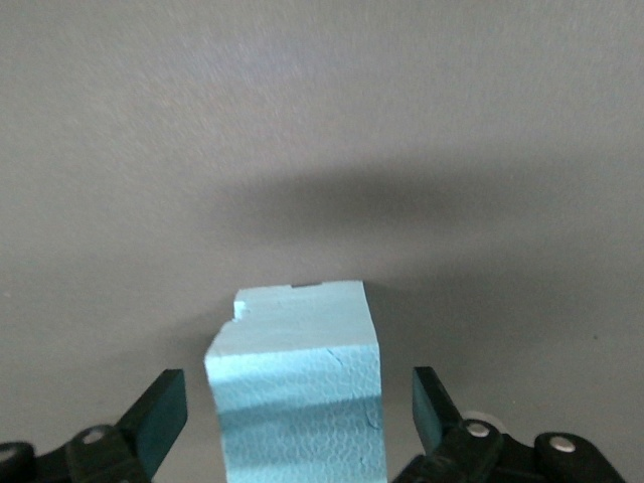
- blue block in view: 1
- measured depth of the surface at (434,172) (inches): 7
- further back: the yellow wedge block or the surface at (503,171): no yellow wedge block visible
